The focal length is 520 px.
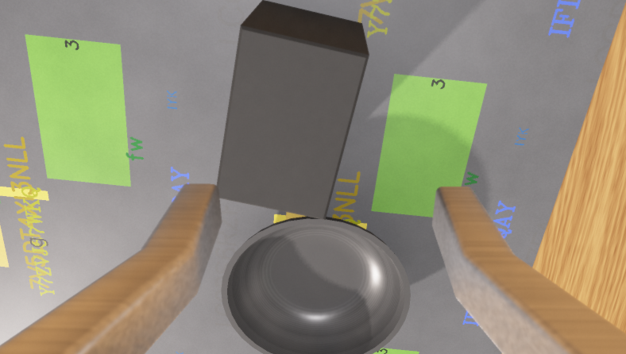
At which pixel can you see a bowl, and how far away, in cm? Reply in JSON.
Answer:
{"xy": [315, 291], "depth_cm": 28.4}

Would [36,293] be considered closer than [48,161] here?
No

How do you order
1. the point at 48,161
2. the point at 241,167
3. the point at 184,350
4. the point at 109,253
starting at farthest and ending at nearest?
1. the point at 184,350
2. the point at 109,253
3. the point at 48,161
4. the point at 241,167

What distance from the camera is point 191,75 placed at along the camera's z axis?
23.5 centimetres

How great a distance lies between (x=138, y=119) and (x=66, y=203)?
6.5 cm

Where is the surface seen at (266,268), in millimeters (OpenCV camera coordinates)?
(-25, 49, 277)

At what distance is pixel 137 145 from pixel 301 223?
8.9cm

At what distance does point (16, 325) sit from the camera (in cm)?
31.0

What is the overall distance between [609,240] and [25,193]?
30.3cm

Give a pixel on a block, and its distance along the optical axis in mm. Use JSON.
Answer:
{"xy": [291, 108], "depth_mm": 179}

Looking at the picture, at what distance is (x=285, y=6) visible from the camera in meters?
0.215

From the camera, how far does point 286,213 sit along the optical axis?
0.874ft

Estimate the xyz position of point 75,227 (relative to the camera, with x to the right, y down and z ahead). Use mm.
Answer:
(-126, 27, 276)

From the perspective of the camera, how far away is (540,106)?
0.770 feet

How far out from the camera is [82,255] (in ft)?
0.933

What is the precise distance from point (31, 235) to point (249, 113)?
0.171 meters

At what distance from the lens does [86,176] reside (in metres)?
0.262

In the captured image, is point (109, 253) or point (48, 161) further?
point (109, 253)

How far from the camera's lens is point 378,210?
0.263m
